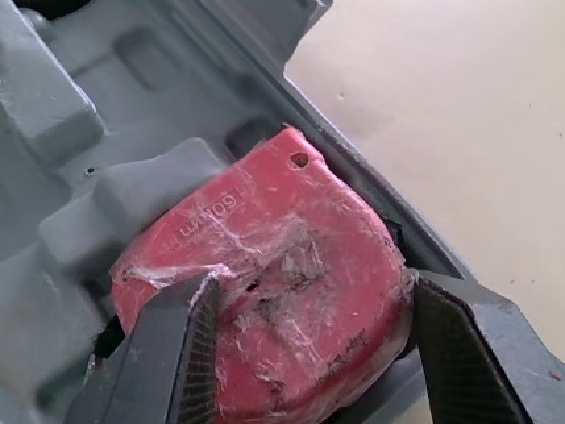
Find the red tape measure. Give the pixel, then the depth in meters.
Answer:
(279, 289), 0.095 meters

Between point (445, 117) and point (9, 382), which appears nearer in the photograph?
point (9, 382)

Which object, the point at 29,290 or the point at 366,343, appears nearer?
the point at 366,343

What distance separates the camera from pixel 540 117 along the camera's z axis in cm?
13.9

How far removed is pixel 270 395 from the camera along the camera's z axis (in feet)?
0.285

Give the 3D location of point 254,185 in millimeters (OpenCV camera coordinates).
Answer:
(-6, -5, 105)

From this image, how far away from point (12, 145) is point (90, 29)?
1.53 inches

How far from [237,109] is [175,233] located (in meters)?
0.045

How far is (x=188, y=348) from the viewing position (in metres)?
0.072

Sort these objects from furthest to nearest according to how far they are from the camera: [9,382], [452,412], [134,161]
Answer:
[134,161], [9,382], [452,412]

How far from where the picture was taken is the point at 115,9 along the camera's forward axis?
0.148 meters

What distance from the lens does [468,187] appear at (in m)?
0.130

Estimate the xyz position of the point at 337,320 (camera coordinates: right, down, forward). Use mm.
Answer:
(10, 19, 91)

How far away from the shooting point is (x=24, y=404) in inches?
3.99

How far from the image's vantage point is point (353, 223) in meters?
0.098

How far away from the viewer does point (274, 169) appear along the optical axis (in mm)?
106

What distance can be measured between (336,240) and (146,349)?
0.043 meters

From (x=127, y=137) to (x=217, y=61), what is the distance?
3.1cm
